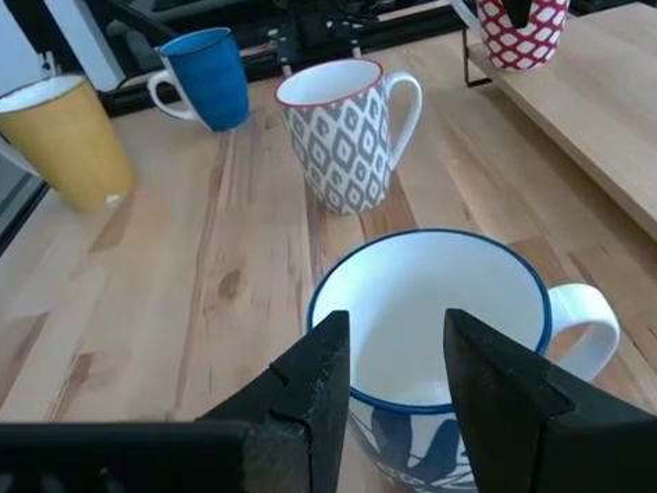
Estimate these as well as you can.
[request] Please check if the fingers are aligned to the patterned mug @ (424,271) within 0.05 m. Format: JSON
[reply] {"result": true}
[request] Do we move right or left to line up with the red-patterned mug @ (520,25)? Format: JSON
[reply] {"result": "right"}
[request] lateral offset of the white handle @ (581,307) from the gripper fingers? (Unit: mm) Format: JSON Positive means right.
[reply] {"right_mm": 68}
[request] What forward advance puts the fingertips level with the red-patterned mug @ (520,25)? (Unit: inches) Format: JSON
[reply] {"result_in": 13.2}
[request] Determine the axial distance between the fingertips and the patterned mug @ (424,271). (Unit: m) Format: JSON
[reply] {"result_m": 0.080}
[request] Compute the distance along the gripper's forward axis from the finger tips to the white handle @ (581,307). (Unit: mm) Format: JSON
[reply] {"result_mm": 46}
